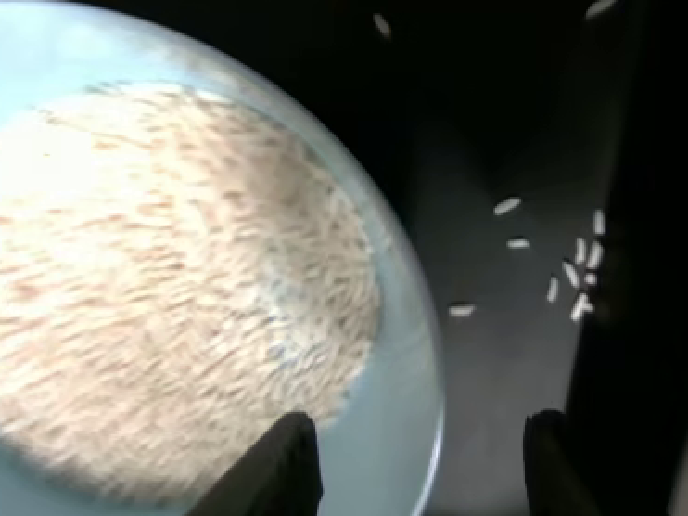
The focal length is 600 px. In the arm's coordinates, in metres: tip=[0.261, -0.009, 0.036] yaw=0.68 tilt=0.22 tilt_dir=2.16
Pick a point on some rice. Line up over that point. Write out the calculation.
Rice: pixel (147, 292)
Going straight down, the gripper lands at: (413, 330)
Offset right in the picture ≈ -0.058 m
Offset up in the picture ≈ 0.010 m
Picture right, in the arm's axes = (cos(yaw), sin(yaw)) = (cos(0.68), sin(0.68)) = (0.778, 0.629)
Picture up, in the arm's axes = (-sin(yaw), cos(yaw)) = (-0.629, 0.778)
Move = offset right * picture right + offset up * picture up = -0.058 * (0.778, 0.629) + 0.010 * (-0.629, 0.778) = (-0.051, -0.029) m
Target = tip + move = (0.261, -0.009) + (-0.051, -0.029) = (0.210, -0.038) m
Length of the move = sqrt((-0.051)^2 + (-0.029)^2) = 0.059 m
Lined up already (within 0.02 m)? 0.059 >= 0.02, so no
